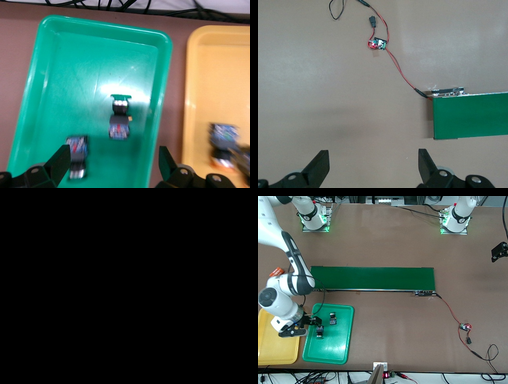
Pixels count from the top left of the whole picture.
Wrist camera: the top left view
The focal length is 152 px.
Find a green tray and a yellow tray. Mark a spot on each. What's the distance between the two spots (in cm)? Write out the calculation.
Green tray: at (98, 59), depth ~ 29.6 cm
Yellow tray: at (218, 78), depth ~ 28.3 cm
Offset in the image plane ~ 23.3 cm
Depth offset = 29.6 - 28.3 = 1.3 cm
Distance = sqrt(offset in the image plane**2 + depth offset**2) = sqrt(23.3**2 + 1.3**2) = 23.3 cm
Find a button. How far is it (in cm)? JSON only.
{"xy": [223, 146], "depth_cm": 25.2}
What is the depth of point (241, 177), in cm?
27.2
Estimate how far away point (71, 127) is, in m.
0.290
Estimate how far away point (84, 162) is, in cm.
26.7
